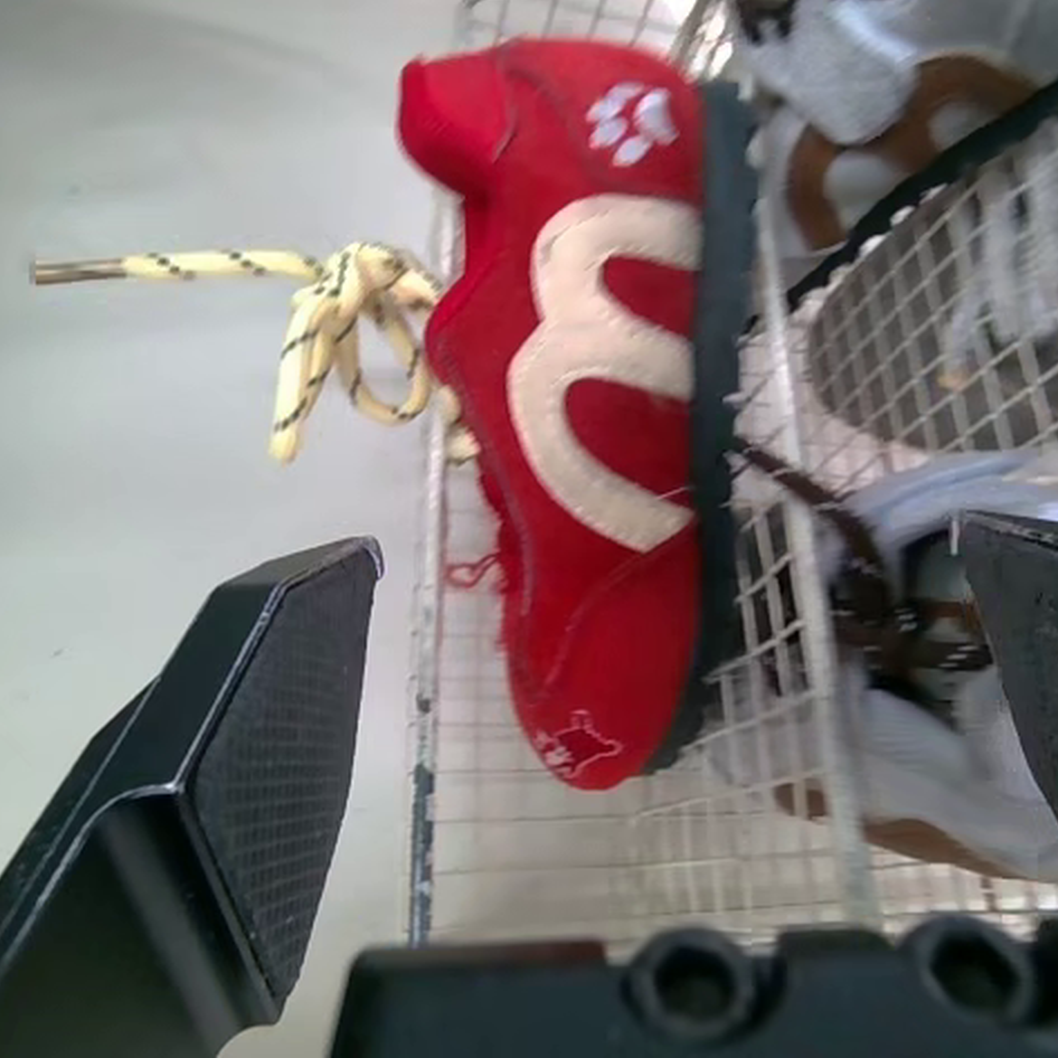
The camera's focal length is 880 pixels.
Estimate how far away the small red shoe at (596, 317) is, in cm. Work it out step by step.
Physical span ≈ 15.1 cm
Edge pixels: (564, 42), (651, 768)
Apparent span = sqrt((651 - 564)^2 + (768 - 42)^2) = 731 px
Depth = focal length * physical span / apparent span = 880 * 15.1 / 731 = 18.2 cm
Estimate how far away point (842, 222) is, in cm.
21.4
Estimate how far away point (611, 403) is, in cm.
17.3
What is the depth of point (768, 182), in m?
0.211
